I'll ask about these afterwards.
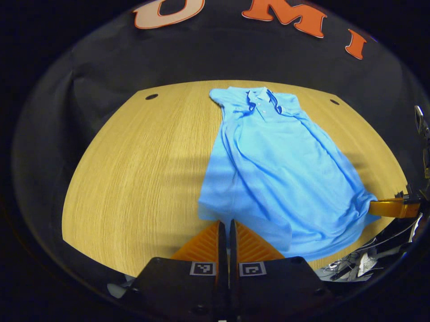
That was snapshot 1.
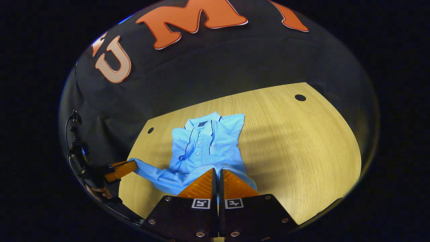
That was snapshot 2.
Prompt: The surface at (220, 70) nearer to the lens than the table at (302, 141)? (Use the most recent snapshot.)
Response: no

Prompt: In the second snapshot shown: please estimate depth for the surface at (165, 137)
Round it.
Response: 0.47m

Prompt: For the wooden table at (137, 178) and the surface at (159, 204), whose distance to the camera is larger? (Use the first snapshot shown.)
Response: the wooden table at (137, 178)

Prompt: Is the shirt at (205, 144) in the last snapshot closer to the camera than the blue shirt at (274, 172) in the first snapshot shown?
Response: no

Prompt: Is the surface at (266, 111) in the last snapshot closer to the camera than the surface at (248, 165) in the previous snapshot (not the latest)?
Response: no

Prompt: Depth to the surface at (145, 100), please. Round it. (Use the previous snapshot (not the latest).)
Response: 0.49m

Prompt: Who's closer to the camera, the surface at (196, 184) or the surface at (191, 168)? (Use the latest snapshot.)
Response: the surface at (196, 184)

